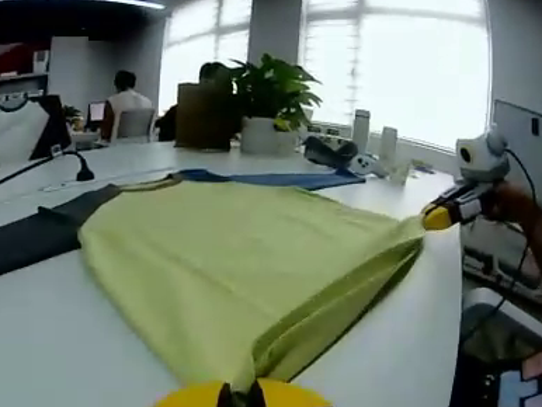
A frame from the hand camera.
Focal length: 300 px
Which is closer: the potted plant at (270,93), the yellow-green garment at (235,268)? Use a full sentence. Between the potted plant at (270,93) and the yellow-green garment at (235,268), the one that comes first in depth is the yellow-green garment.
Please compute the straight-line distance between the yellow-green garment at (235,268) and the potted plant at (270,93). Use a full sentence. Measured point to point, the yellow-green garment at (235,268) and the potted plant at (270,93) are 0.84 m apart.
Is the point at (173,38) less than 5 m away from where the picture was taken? yes
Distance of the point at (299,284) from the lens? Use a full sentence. The range from the camera to the point at (299,284) is 0.21 m.
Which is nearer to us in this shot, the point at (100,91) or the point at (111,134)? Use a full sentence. Of the two, the point at (100,91) and the point at (111,134), the one nearest the camera is the point at (111,134).
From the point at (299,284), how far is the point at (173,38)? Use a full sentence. Going straight from the point at (299,284) to the point at (173,38) covers 4.54 m.
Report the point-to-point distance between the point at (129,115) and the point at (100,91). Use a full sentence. Between the point at (129,115) and the point at (100,91), the distance is 2.95 m.
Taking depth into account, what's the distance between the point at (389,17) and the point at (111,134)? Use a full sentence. The segment joining the point at (389,17) and the point at (111,134) has a length of 2.64 m.
